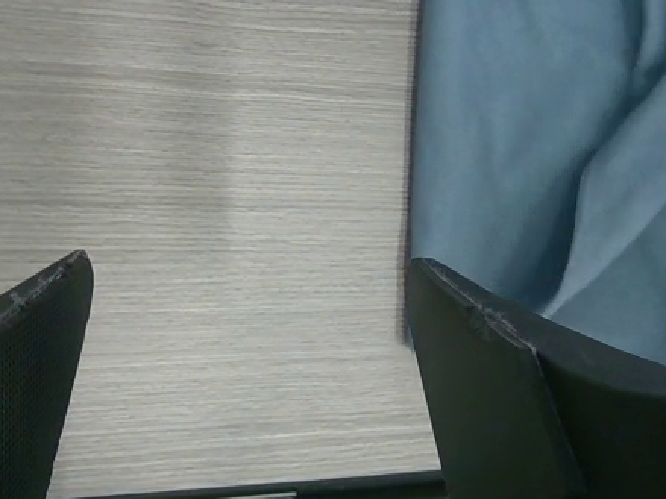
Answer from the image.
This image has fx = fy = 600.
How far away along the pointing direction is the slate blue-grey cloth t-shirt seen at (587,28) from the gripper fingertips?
23.0 centimetres
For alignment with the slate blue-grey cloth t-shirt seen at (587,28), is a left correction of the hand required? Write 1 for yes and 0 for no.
0
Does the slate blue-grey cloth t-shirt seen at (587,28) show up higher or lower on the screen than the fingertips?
higher
